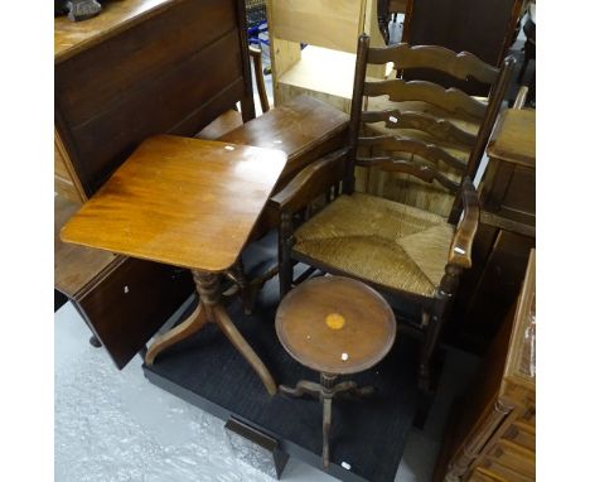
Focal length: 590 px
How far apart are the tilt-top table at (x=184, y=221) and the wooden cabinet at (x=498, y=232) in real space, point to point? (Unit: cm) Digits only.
103

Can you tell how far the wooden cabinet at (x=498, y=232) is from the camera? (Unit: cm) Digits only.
196

